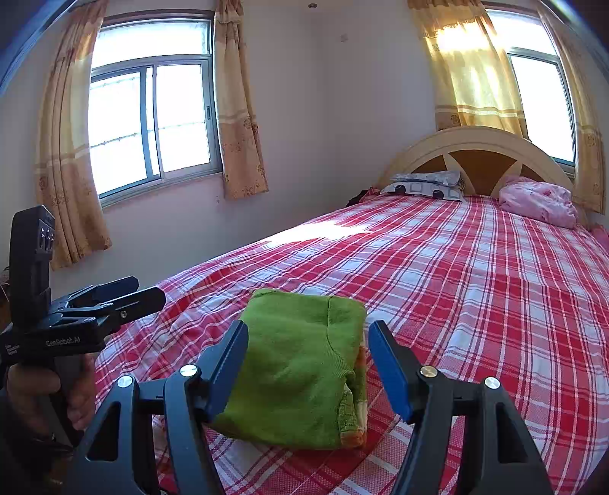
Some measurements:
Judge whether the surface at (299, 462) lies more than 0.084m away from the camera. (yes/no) Yes
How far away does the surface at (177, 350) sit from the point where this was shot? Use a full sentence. In this image, the depth of the surface at (177, 350) is roughly 0.387m.
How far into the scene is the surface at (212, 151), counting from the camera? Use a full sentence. Looking through the camera, the surface at (212, 151) is about 1.466m away.
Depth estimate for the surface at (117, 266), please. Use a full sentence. The range from the camera to the surface at (117, 266) is 1.101m.
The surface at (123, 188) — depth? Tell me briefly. The surface at (123, 188) is at a depth of 1.072m.
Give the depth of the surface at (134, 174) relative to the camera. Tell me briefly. The camera depth at the surface at (134, 174) is 1.129m.
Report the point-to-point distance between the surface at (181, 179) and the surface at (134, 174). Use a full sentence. The Euclidean distance from the surface at (181, 179) to the surface at (134, 174) measures 0.345m.
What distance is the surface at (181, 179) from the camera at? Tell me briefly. Measured from the camera, the surface at (181, 179) is 1.321m away.
